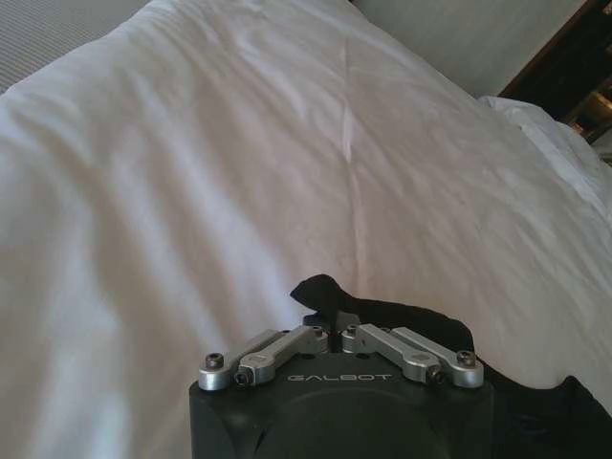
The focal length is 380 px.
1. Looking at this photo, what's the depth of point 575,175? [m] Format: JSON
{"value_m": 1.108}
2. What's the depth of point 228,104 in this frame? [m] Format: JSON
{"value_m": 0.404}
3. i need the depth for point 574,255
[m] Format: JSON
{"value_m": 0.637}
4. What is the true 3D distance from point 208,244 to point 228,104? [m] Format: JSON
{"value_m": 0.205}
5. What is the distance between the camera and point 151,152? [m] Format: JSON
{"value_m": 0.293}
